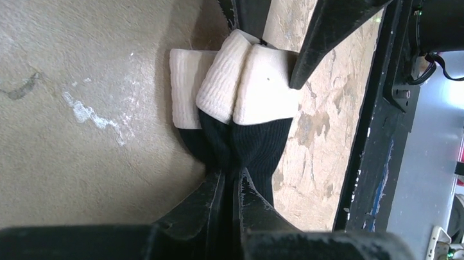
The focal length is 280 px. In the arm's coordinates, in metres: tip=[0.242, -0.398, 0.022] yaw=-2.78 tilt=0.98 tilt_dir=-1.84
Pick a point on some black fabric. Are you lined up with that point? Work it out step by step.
Black fabric: at (258, 139)
Going straight down, the gripper lands at: (219, 167)
Error right in the picture ≈ -0.001 m
Error up in the picture ≈ 0.019 m
Picture right, in the arm's axes = (cos(yaw), sin(yaw)) = (cos(-2.78), sin(-2.78)) = (-0.935, -0.354)
Picture up, in the arm's axes = (-sin(yaw), cos(yaw)) = (0.354, -0.935)
Move = error right × picture right + error up × picture up = -0.001 × (-0.935, -0.354) + 0.019 × (0.354, -0.935) = (0.008, -0.017) m
Goal = tip + move = (0.242, -0.398) + (0.008, -0.017) = (0.250, -0.415) m
Length of the move = √(0.008² + (-0.017)²) = 0.019 m
Lined up (within 0.02 m)? 0.019 < 0.02, so yes
